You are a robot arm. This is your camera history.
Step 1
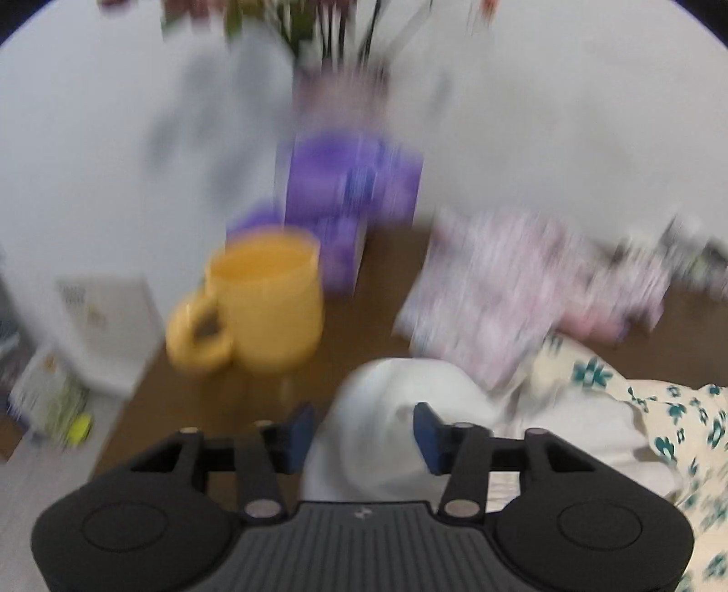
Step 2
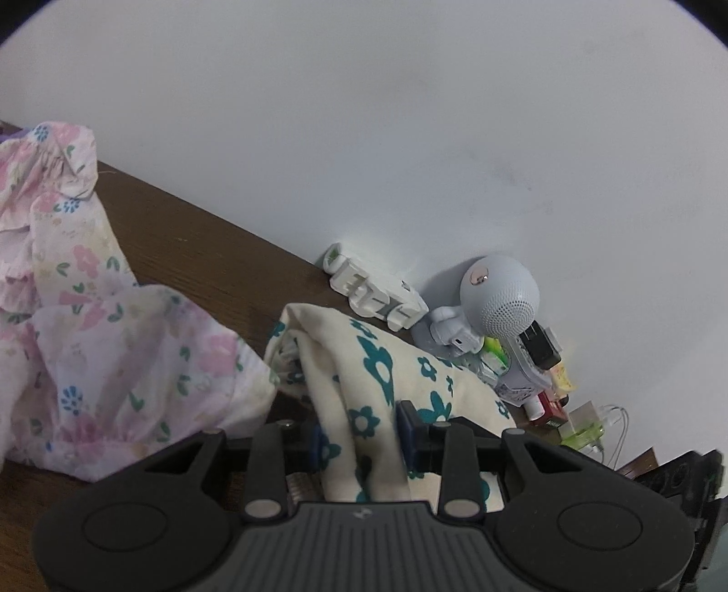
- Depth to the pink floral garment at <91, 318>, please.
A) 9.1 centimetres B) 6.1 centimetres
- A)
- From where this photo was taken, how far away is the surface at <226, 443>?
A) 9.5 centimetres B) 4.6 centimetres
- A)
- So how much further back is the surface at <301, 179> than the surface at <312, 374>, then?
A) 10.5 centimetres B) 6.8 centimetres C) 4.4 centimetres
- A)
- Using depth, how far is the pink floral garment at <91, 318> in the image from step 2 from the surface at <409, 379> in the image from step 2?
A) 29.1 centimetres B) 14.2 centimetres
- B)
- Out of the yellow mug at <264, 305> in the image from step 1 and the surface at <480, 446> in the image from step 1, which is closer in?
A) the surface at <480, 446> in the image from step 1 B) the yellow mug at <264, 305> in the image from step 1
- A)
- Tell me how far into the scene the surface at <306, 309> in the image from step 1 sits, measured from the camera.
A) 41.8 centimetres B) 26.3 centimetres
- B)
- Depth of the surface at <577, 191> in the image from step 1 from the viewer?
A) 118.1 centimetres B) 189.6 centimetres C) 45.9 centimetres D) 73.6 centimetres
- C)
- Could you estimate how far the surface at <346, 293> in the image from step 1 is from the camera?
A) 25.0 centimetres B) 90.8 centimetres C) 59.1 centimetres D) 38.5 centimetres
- D)
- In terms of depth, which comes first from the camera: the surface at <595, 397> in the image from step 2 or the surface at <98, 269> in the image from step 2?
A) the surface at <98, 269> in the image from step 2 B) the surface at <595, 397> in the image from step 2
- A)
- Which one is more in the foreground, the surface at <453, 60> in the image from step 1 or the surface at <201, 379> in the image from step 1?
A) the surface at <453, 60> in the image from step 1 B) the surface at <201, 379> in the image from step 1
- B)
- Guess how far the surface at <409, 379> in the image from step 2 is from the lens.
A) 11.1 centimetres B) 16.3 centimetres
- B)
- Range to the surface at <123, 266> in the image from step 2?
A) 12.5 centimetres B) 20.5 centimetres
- A)
